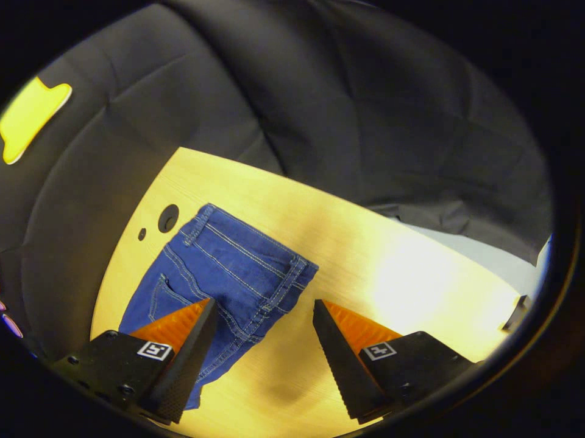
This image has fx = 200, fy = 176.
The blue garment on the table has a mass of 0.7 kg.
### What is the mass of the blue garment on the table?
The blue garment has a mass of 0.7 kg.

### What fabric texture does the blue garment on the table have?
Denim

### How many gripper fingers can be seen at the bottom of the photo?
Two fingers

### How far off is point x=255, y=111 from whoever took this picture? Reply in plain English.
0.468 m or so.

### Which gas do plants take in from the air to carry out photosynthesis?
Plants take in carbon dioxide for photosynthesis.

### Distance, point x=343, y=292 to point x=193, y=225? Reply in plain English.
I get 0.203 m.

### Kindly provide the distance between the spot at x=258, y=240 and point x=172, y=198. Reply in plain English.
My estimate is 0.197 m.

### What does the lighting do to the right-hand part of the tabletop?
Creates a bright glare

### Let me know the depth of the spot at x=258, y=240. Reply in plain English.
The camera is 0.207 m from the spot at x=258, y=240.

